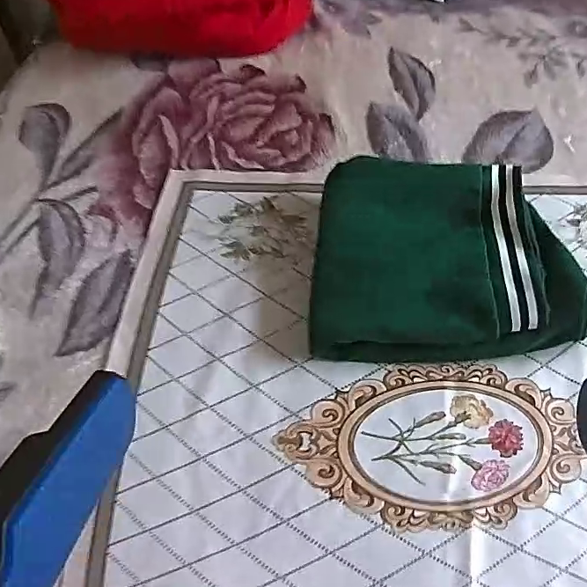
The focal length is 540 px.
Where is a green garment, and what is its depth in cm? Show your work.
Pixel: (434, 260)
Edge pixels: (315, 256), (581, 269)
Size in the image = sqrt((581 - 315)^2 + (269 - 256)^2) = 266 px
True size ≈ 35.0 cm
Distance = focal length * true size / size in the image = 540 * 35.0 / 266 = 71.1 cm
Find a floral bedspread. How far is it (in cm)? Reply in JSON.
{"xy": [47, 196], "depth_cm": 85.9}
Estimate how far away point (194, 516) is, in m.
0.53
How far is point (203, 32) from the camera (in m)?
1.03
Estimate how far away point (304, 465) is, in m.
0.58
